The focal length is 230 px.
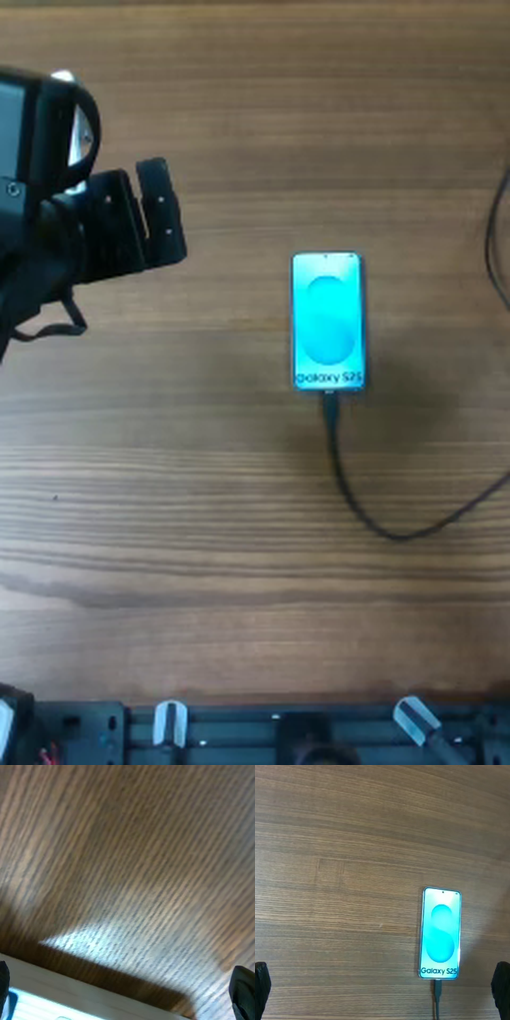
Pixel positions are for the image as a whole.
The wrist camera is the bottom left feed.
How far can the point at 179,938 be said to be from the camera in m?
0.102

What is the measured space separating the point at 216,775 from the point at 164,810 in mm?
20

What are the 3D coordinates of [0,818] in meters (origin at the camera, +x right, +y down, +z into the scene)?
(-0.052, -0.031, 0.092)

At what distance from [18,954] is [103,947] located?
0.045 meters

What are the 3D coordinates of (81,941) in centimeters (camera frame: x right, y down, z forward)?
(-2.2, 2.3, 10.7)

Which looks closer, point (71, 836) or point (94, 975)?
point (71, 836)

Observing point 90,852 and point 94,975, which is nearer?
point 90,852

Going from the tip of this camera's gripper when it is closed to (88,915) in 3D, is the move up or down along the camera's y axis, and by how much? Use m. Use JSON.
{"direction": "up", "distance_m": 0.024}

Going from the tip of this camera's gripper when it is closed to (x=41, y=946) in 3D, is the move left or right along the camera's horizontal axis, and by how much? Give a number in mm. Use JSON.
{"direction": "left", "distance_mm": 39}

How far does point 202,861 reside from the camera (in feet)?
0.294

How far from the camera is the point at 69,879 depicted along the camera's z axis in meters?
0.098

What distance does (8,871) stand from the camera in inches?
3.94

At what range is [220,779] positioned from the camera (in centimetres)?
7.9

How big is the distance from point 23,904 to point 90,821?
50 millimetres

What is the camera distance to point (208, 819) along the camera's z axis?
0.084 m

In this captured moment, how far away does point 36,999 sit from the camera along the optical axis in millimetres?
98

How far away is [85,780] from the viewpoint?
84 mm

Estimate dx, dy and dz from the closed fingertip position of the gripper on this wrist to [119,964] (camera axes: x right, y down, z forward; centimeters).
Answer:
(0.0, 0.0, 1.5)

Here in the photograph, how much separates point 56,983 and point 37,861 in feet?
0.188

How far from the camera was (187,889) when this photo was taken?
0.308ft

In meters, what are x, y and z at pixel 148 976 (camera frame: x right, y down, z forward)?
(0.010, 0.040, 0.110)

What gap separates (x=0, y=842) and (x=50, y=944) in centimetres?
5.2

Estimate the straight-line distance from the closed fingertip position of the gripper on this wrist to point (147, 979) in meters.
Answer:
0.022
